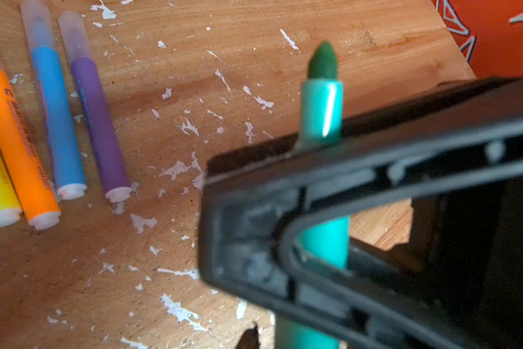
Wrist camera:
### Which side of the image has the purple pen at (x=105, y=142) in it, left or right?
Left.

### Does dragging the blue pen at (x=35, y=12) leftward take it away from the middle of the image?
Yes.

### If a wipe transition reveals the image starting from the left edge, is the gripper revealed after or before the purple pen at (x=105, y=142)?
After.

